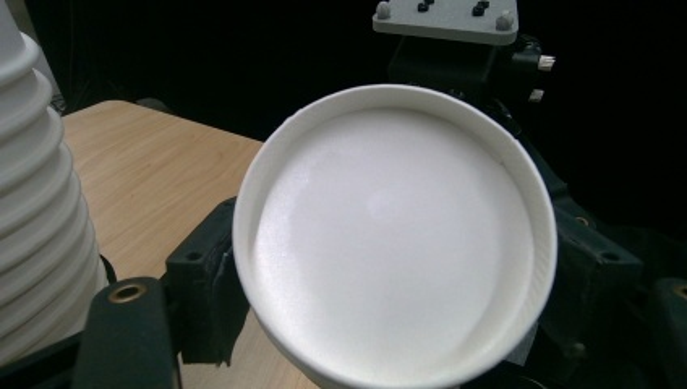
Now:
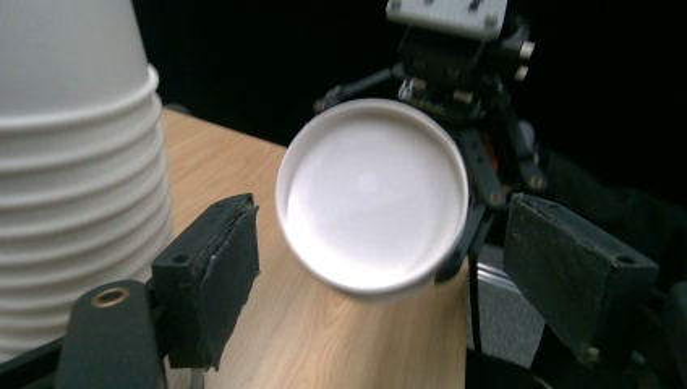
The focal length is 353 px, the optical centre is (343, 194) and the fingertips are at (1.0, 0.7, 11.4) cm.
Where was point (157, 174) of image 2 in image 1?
[61, 174]
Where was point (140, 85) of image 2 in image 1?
[10, 58]
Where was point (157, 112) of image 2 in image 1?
[47, 95]
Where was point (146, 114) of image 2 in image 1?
[29, 97]
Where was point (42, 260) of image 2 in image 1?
out of view
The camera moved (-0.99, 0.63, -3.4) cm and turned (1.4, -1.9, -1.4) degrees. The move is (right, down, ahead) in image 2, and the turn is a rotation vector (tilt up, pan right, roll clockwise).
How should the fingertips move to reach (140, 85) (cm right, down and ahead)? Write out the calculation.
Match in image 1: (10, 58)
Lens distortion: small
Without the rotation = (10, 58) rotated by (-1.4, 1.9, 1.4) degrees = (37, 64)
Disparity in x = 37 - 140 = -103 px
Pixels from centre = 37 - 343 = -306 px
Depth = (focal length * move right - pixels from centre * move ahead) / disparity = (353 * (-0.99) - (-306) * (-3.4)) / (-103) = (-349.47 - 1040.4) / (-103) = -1389.87 / (-103) = 13.5 cm
Right of the camera = (x - centre x) * depth / focal length = (140 - 343) * 13.5 / 353 = -7.8 cm
Down from the camera = (y - centre y) * depth / focal length = (85 - 194) * 13.5 / 353 = -4.2 cm
Offset = (right, down, depth) - fingertips = (-7.8, -4.2, 13.5) - (1.0, 0.7, 11.4) = (-8.8, -4.9, 2.1) cm
Between the fingers? no
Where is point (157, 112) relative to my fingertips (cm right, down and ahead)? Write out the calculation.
Match in image 1: (47, 95)
Lens distortion: small
Without the rotation = (47, 95) rotated by (-1.4, 1.9, 1.4) degrees = (71, 100)
Disparity in x = 71 - 157 = -86 px
Pixels from centre = 71 - 343 = -272 px
Depth = (focal length * move right - pixels from centre * move ahead) / disparity = (353 * (-0.99) - (-272) * (-3.4)) / (-86) = (-349.47 - 924.8) / (-86) = -1274.27 / (-86) = 14.8 cm
Right of the camera = (x - centre x) * depth / focal length = (157 - 343) * 14.8 / 353 = -7.8 cm
Down from the camera = (y - centre y) * depth / focal length = (112 - 194) * 14.8 / 353 = -3.4 cm
Offset = (right, down, depth) - fingertips = (-7.8, -3.4, 14.8) - (1.0, 0.7, 11.4) = (-8.8, -4.1, 3.4) cm
Between the fingers? no
